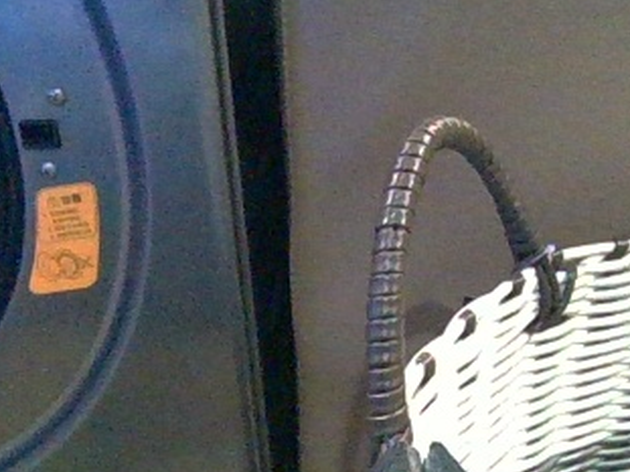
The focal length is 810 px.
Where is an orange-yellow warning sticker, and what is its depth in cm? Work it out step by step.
Position in the image: (63, 266)
Opposite edges: (37, 238), (98, 238)
Apparent size = 98 - 37 = 61 px
Actual size: about 3.2 cm
Depth = focal length * actual size / apparent size = 810 * 3.2 / 61 = 42.5 cm
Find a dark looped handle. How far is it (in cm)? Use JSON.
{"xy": [438, 134], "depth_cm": 27.0}
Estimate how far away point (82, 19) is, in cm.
35.7
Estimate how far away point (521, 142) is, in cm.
40.3
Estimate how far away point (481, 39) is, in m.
0.377
